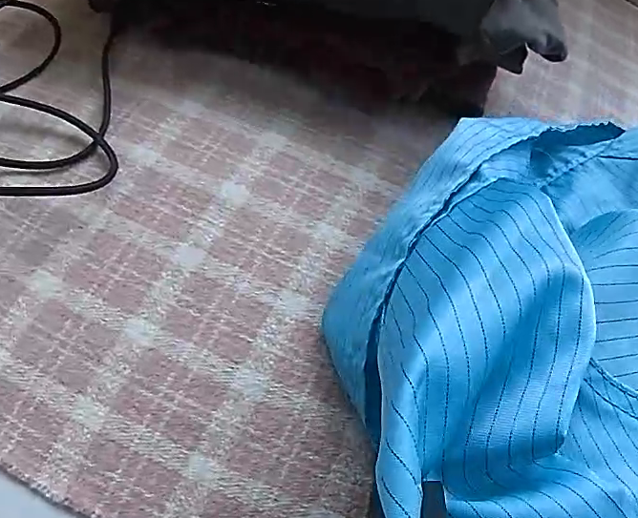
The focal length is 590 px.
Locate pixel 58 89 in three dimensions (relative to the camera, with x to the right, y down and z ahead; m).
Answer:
(-0.144, -0.095, 0.289)

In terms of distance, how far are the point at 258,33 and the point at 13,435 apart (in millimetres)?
234

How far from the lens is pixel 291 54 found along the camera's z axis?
32.6 centimetres

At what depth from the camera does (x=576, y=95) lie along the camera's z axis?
14.22 inches

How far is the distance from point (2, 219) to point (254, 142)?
128 mm

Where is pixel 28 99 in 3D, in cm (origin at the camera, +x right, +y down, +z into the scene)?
(-15.7, -8.8, 27.9)

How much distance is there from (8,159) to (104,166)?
2.01 inches

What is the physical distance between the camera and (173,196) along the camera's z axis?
0.860 feet

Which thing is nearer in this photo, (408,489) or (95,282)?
(408,489)

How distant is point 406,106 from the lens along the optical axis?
0.32m

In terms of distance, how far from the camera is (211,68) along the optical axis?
312mm

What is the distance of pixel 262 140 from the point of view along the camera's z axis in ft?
0.94

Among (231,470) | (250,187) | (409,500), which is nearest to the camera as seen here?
(409,500)

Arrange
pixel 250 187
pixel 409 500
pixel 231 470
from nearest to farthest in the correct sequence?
pixel 409 500, pixel 231 470, pixel 250 187

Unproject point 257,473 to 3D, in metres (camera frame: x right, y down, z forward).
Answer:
(-0.024, 0.077, 0.203)

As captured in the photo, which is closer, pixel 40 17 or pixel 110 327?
pixel 110 327

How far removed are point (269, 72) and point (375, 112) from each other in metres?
0.06

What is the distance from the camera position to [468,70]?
29.8 centimetres

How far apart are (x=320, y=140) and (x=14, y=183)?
15.3 centimetres

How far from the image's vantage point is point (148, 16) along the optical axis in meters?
0.32

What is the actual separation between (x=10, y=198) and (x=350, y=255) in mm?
165

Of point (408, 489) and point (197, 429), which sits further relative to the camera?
point (197, 429)

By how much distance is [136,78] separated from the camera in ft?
0.98
